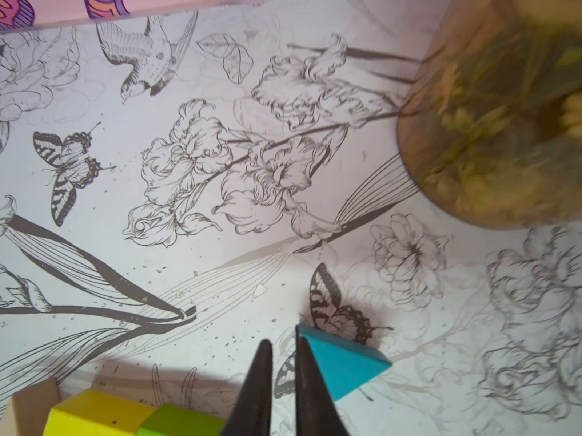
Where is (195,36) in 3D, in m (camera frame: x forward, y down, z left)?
(0.243, -0.173, 0.097)

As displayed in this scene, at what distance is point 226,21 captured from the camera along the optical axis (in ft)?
0.801

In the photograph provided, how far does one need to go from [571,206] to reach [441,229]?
0.218 ft

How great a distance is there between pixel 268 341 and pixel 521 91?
140mm

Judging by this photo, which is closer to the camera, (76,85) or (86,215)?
(86,215)

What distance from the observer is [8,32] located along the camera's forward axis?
263 mm

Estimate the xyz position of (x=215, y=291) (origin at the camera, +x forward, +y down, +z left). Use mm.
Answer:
(190, 53, 59)

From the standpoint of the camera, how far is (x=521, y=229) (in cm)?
18.8

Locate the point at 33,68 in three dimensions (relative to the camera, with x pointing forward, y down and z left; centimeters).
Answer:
(24.9, -14.9, 27.5)

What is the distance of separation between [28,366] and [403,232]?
307mm

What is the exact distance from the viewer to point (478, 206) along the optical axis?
17.3cm

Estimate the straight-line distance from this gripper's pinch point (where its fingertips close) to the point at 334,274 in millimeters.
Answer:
99

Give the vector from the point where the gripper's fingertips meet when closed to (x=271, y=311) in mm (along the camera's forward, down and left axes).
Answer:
(89, 17, 13)

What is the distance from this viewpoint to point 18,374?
186 millimetres

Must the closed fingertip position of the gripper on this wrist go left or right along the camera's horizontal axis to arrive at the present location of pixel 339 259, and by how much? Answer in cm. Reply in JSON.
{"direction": "right", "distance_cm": 3.9}

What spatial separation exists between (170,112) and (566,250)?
0.335 m

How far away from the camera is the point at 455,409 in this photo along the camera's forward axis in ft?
0.547

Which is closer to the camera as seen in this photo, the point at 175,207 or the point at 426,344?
the point at 426,344

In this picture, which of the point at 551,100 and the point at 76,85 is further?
the point at 76,85

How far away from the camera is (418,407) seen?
168 millimetres

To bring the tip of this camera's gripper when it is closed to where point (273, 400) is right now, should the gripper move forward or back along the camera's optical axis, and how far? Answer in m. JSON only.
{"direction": "forward", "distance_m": 0.076}

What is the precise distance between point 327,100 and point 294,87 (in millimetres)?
33

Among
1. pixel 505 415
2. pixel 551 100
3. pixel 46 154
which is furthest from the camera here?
pixel 46 154

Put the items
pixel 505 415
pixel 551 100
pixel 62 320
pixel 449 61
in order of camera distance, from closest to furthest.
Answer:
pixel 551 100, pixel 449 61, pixel 505 415, pixel 62 320

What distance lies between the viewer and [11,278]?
202mm

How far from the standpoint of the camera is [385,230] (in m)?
0.193

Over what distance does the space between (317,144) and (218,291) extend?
139 millimetres
